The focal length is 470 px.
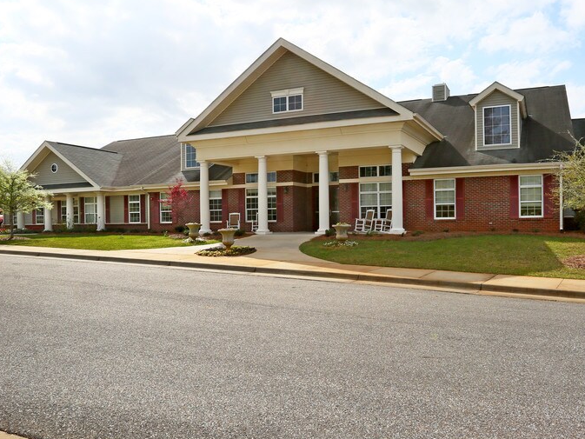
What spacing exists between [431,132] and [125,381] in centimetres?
1897

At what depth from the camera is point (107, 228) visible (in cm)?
3228

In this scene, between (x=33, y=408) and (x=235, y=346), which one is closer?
(x=33, y=408)

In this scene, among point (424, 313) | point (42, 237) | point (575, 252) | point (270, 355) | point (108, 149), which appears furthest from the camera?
point (108, 149)

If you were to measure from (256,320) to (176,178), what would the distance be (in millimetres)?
23492

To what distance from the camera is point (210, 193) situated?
1117 inches

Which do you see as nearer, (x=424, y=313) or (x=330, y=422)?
(x=330, y=422)

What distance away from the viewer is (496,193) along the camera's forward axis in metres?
19.6

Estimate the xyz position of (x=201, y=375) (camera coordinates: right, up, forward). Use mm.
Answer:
(-873, -1529, 4915)

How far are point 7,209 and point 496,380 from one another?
28731 millimetres

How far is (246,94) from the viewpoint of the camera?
916 inches

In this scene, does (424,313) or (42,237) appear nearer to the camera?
(424,313)

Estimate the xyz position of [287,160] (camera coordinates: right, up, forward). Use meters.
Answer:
(-0.21, 3.11, 24.77)

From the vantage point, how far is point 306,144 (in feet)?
69.6

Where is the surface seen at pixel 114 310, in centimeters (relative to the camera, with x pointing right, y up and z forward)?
(-285, -146, 823)

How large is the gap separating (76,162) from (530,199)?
2749 cm

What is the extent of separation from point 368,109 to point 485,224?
7181 millimetres

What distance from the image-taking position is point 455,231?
20.2 metres

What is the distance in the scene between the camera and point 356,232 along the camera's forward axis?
2128 cm

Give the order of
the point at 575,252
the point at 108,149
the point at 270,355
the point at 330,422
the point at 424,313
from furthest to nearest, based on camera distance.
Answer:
the point at 108,149 > the point at 575,252 > the point at 424,313 > the point at 270,355 > the point at 330,422

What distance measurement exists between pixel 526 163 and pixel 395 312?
1401cm

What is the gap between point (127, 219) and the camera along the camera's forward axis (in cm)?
3200

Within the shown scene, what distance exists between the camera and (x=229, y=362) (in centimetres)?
530
